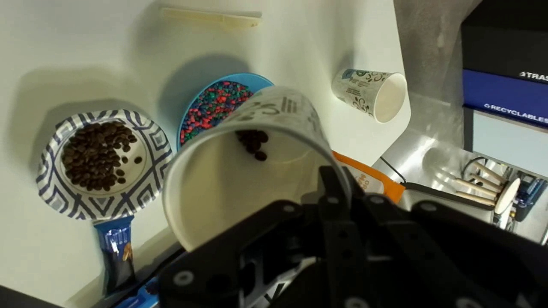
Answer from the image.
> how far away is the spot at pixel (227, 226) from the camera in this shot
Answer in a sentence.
From the viewpoint of this photo, the spot at pixel (227, 226) is 18.7 cm away.
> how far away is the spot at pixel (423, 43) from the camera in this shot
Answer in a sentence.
From the viewpoint of this photo, the spot at pixel (423, 43) is 196.5 cm away.
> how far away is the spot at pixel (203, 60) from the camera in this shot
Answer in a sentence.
From the viewpoint of this photo, the spot at pixel (203, 60) is 43.3 cm away.
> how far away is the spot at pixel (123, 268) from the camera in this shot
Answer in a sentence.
From the viewpoint of this photo, the spot at pixel (123, 268) is 45.9 cm away.
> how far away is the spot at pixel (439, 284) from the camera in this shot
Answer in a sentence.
From the viewpoint of this photo, the spot at pixel (439, 284) is 7.4 cm away.
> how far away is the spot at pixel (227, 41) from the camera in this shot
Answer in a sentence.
From the viewpoint of this photo, the spot at pixel (227, 41) is 44.2 cm away.
